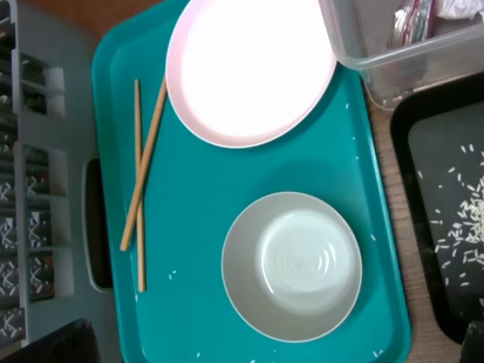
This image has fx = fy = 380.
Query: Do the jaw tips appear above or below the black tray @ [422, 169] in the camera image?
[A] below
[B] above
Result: [A]
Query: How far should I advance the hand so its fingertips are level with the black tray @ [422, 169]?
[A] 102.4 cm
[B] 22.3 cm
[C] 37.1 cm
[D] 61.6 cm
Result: [B]
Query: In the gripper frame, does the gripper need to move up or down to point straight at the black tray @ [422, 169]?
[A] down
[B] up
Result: [A]
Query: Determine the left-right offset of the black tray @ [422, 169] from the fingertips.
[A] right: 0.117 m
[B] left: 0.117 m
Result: [A]
